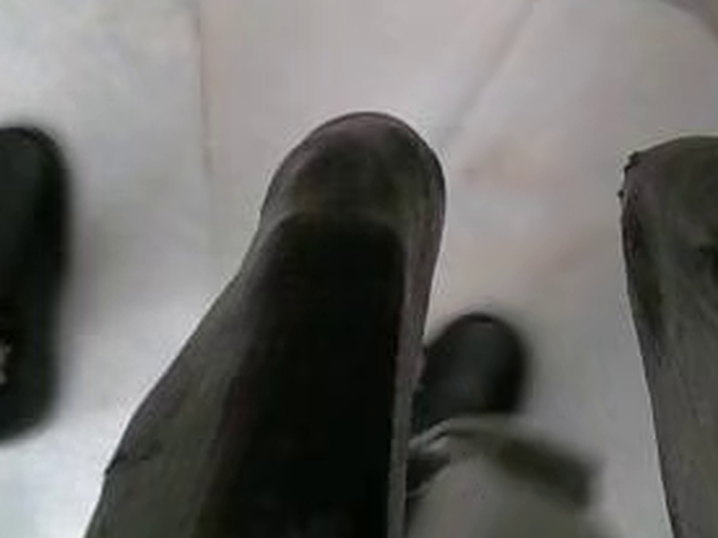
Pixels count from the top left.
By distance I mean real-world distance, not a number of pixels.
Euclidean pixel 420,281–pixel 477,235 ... 57.1cm
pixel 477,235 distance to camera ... 65.0cm
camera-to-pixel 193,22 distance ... 65.2cm
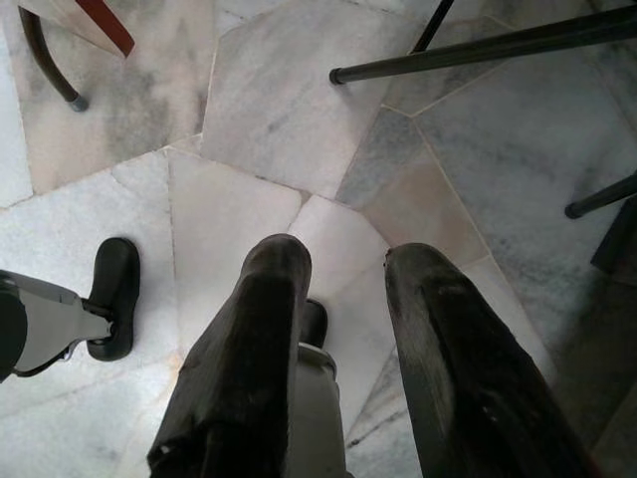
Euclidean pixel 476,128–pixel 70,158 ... 66.6cm
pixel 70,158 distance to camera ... 65.8cm
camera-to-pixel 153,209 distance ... 65.6cm
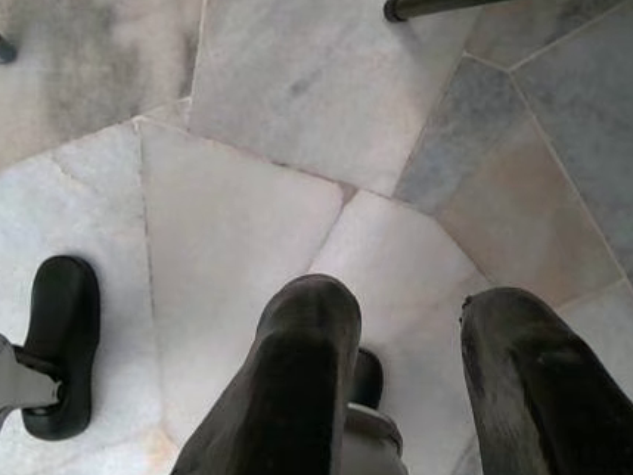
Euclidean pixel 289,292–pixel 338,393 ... 2.7cm
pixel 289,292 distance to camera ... 9.5cm
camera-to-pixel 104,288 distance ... 66.7cm
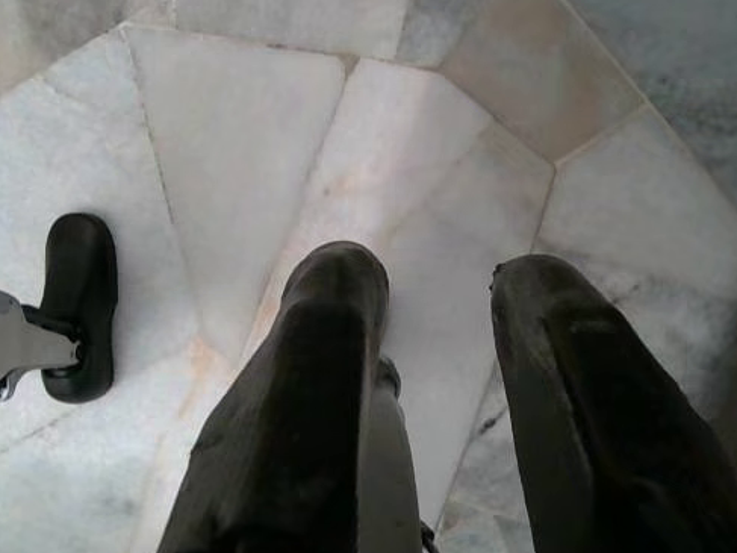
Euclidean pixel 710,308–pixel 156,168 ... 60.5cm
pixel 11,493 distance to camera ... 69.2cm
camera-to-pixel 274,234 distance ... 64.7cm
